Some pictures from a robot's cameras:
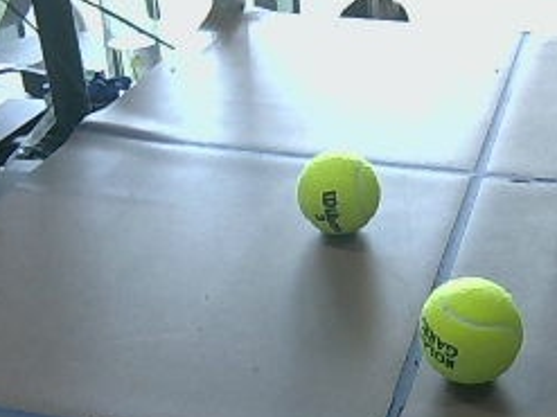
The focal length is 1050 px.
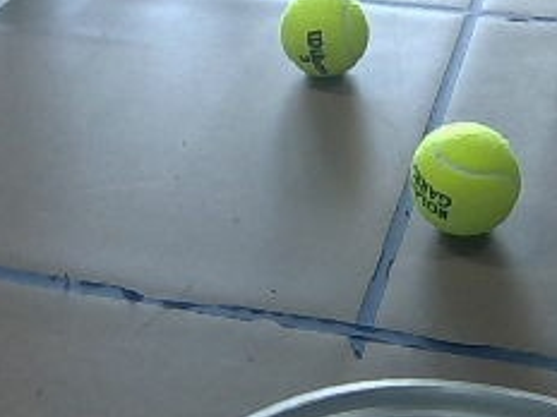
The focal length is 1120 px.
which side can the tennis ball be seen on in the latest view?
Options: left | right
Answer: right
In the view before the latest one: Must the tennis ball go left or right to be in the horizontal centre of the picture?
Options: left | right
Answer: left
